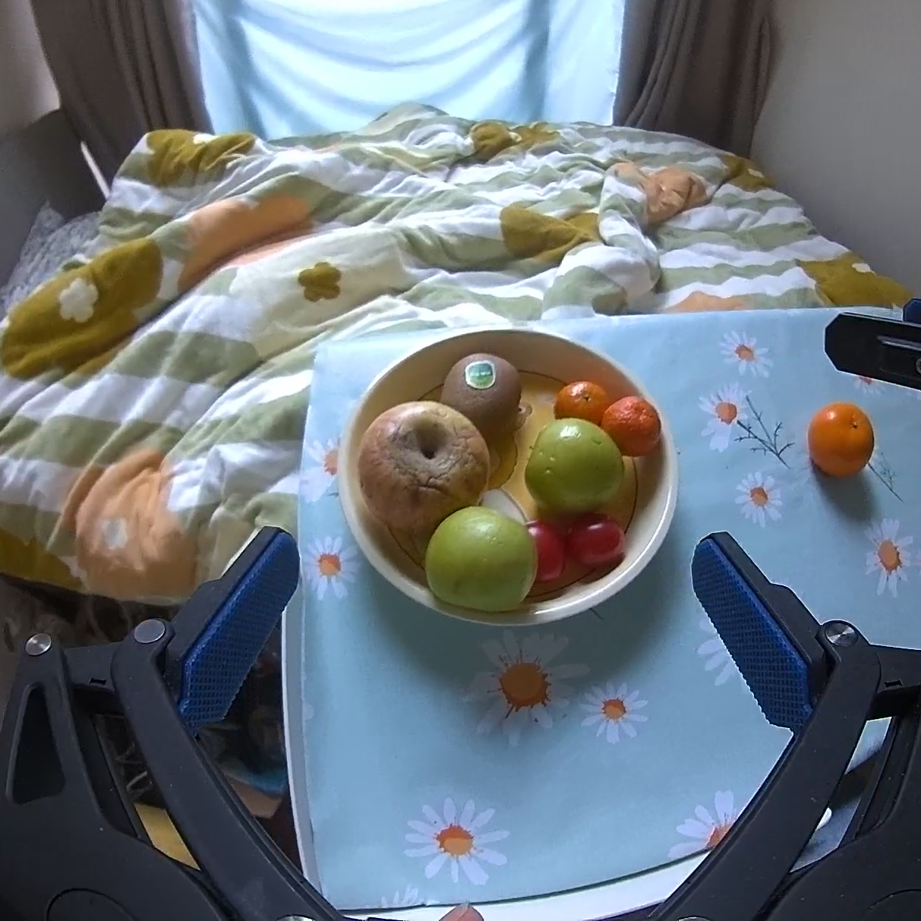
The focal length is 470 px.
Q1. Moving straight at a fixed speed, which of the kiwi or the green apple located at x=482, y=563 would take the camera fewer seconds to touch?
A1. The green apple.

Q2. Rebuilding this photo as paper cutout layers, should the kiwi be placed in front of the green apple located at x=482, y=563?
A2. No.

